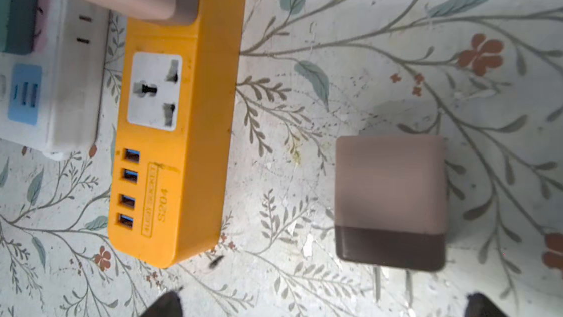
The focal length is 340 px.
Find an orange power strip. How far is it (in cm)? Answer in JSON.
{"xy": [172, 156], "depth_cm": 16.0}
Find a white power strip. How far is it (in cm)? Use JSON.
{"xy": [42, 102], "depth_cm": 20.3}
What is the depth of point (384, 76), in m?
0.152
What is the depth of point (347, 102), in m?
0.158
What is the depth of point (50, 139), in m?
0.202
